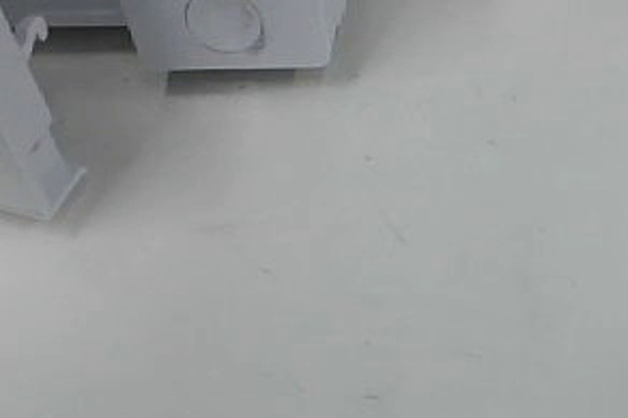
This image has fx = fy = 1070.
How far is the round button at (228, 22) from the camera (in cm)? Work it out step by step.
Physical size: about 3.4 cm
Endpoints: (188, 22), (261, 22)
Size in pixels = 261 - 188 = 73 px
Distance = focal length * physical size / size in pixels = 1070 * 3.4 / 73 = 49.8 cm
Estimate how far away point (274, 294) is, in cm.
45.2
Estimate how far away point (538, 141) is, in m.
0.503
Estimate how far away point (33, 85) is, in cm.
44.3
